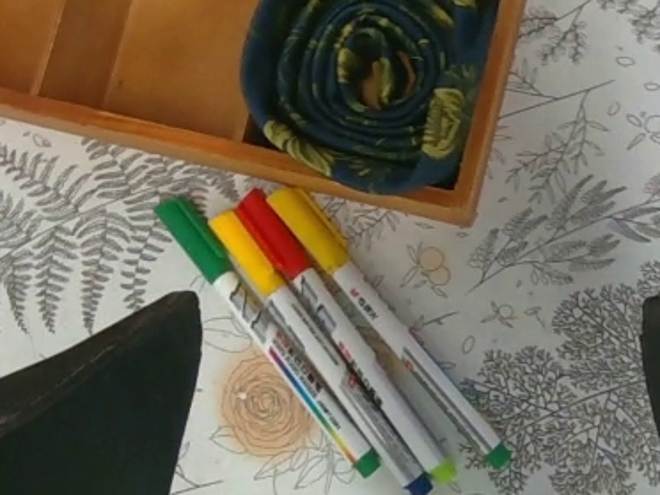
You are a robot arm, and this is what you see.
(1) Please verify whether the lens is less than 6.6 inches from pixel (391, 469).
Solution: No
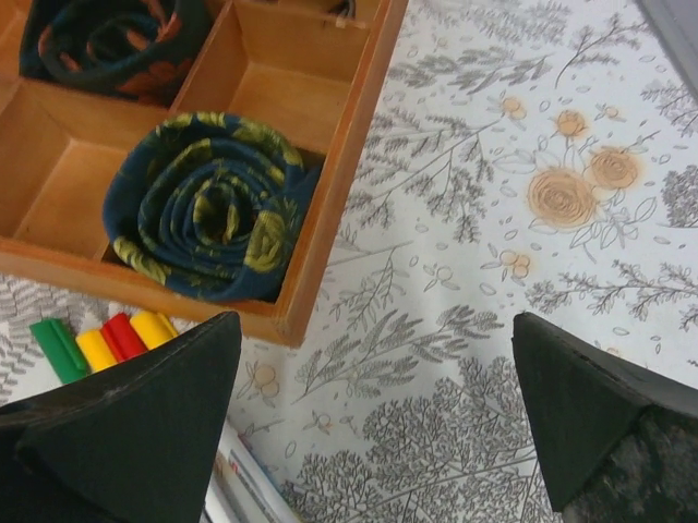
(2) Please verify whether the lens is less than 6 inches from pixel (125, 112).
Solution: No
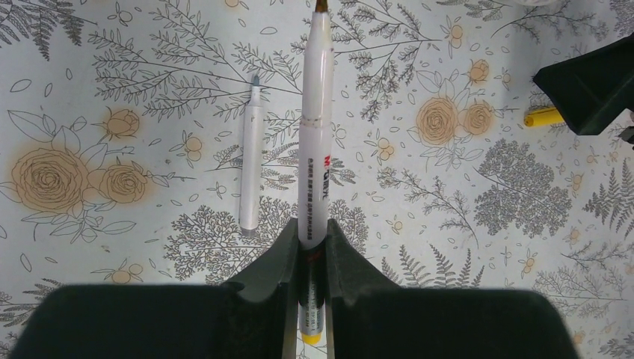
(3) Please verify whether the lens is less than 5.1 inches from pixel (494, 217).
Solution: No
